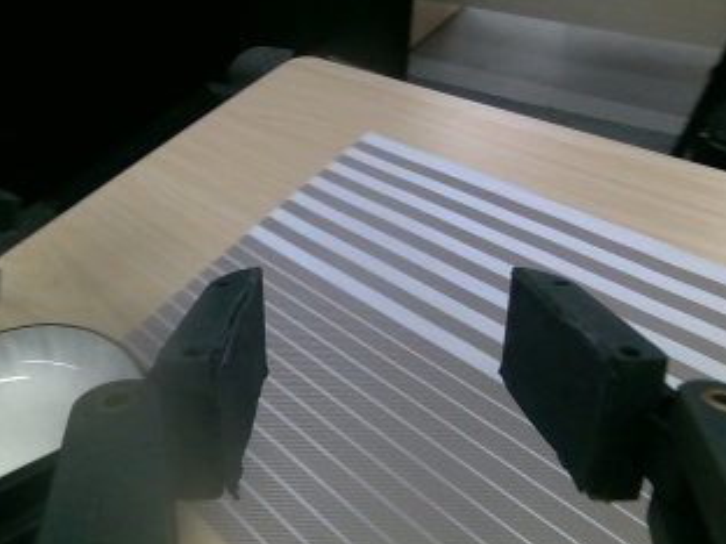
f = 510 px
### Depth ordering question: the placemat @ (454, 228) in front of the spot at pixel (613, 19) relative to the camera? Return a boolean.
True

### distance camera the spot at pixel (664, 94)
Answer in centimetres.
Approx. 156 centimeters

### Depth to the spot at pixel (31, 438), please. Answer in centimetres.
Approx. 27 centimeters

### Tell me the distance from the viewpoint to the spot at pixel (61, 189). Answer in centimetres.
Approx. 124 centimeters

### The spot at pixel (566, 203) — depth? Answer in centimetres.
Approx. 37 centimeters

